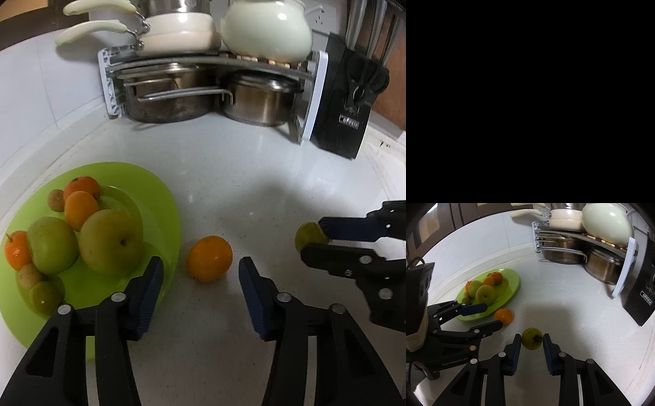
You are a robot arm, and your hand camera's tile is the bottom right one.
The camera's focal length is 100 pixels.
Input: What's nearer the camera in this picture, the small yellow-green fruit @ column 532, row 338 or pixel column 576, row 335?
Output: The small yellow-green fruit @ column 532, row 338 is closest.
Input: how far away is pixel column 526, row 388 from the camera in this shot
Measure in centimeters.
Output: About 10.7 centimeters from the camera.
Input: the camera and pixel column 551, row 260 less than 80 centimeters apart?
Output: yes
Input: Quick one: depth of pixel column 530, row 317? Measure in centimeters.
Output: About 18.7 centimeters from the camera.
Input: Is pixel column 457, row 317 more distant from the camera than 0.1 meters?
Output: yes
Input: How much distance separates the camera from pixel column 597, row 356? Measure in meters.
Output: Somewhere near 0.118 meters.
